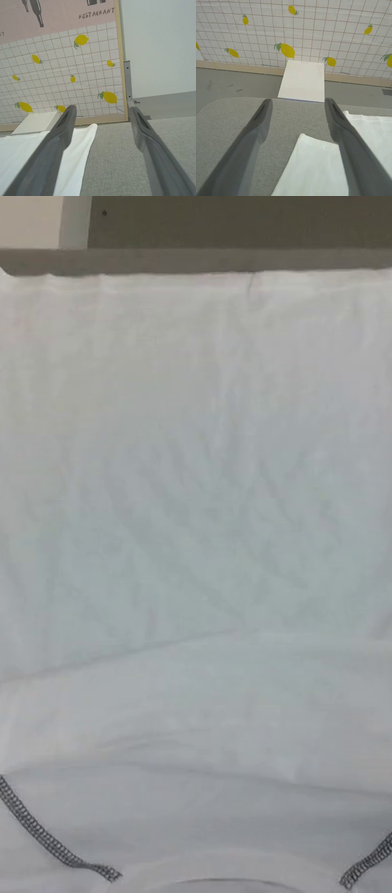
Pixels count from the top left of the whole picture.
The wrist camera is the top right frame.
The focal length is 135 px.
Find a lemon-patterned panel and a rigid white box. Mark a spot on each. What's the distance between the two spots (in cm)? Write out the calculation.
Lemon-patterned panel: at (310, 32), depth ≈ 67.4 cm
Rigid white box: at (303, 81), depth ≈ 70.0 cm
Gap across the image ≈ 24.6 cm
Depth gap = 70.0 − 67.4 = 2.6 cm
Total distance = √(gap across the image² + depth gap²) = √(24.6² + 2.6²) = 24.7 cm
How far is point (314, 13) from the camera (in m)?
0.605
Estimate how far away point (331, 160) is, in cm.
24.7
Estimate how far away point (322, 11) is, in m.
0.591
